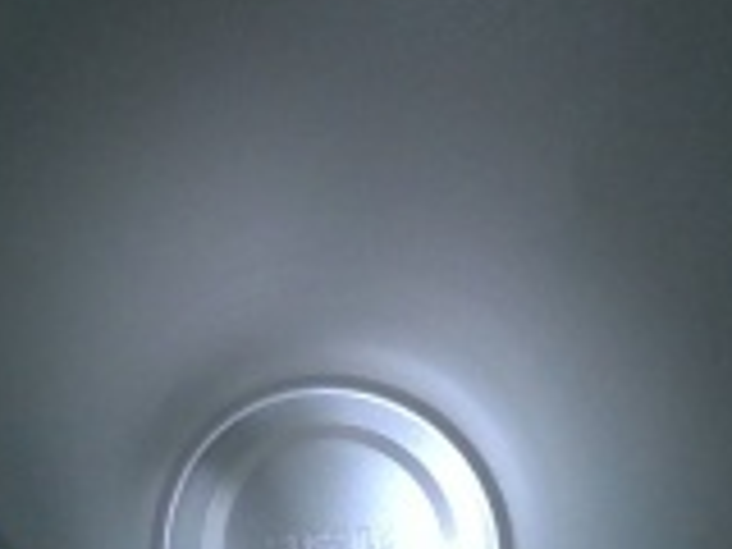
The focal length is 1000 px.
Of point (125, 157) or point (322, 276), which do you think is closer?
point (125, 157)

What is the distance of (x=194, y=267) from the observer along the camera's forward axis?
109 mm

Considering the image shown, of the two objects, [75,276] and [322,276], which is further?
[322,276]

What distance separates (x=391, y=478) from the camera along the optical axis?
4.86 inches

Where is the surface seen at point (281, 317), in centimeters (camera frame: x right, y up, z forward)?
(-1.1, -0.5, 12.1)

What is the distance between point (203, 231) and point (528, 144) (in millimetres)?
35

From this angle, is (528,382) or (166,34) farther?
(528,382)

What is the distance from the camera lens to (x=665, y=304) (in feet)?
0.322

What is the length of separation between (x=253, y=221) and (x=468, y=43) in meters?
0.031

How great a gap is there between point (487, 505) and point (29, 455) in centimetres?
5.5

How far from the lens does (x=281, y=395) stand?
127mm

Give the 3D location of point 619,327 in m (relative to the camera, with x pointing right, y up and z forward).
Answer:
(0.025, -0.005, 0.103)

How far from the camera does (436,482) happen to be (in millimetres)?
123

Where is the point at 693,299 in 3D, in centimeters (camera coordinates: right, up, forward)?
(3.0, -0.2, 9.6)

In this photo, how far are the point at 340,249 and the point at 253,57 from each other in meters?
0.028

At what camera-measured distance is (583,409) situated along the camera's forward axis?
0.108 m

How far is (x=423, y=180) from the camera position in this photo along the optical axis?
10.9cm

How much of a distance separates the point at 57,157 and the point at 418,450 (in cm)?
6.0

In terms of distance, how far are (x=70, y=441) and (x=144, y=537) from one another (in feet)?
0.060

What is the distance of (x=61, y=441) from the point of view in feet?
0.313

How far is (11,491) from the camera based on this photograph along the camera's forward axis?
8.2 centimetres
